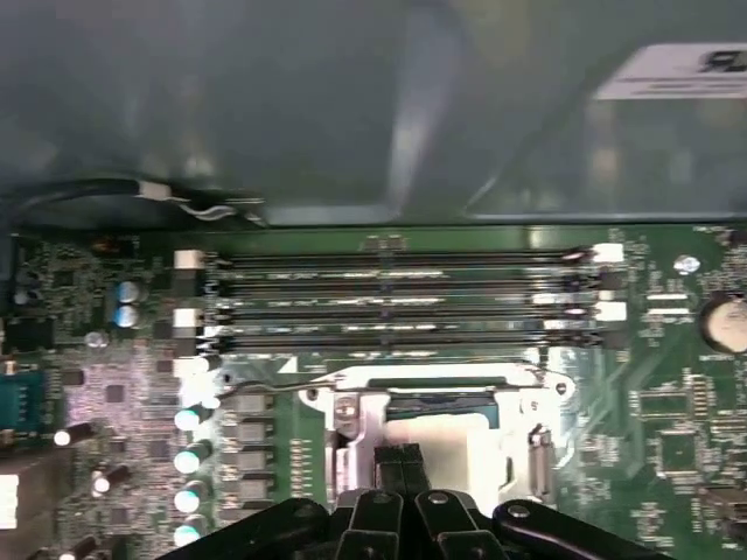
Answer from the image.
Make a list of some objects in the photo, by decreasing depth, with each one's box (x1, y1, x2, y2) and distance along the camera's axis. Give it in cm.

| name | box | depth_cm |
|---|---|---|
| black RAM slot | [223, 330, 620, 354] | 17.5 |
| black RAM slot | [231, 304, 592, 327] | 17.5 |
| green computer motherboard | [0, 225, 747, 560] | 17.5 |
| silver cylindrical capacitor | [84, 331, 109, 349] | 17.4 |
| black RAM slot | [226, 247, 593, 272] | 17.0 |
| silver cylindrical capacitor | [116, 281, 144, 303] | 16.8 |
| silver cylindrical capacitor | [114, 306, 139, 328] | 16.7 |
| silver cylindrical capacitor | [195, 354, 223, 373] | 16.6 |
| silver cylindrical capacitor | [174, 514, 208, 547] | 16.6 |
| silver cylindrical capacitor | [174, 404, 214, 432] | 16.5 |
| silver cylindrical capacitor | [174, 440, 212, 475] | 16.4 |
| silver cylindrical capacitor | [174, 480, 210, 513] | 16.3 |
| silver cylindrical capacitor | [53, 422, 96, 447] | 16.1 |
| silver cylindrical capacitor | [92, 464, 132, 495] | 16.0 |
| black cable | [9, 178, 140, 226] | 11.8 |

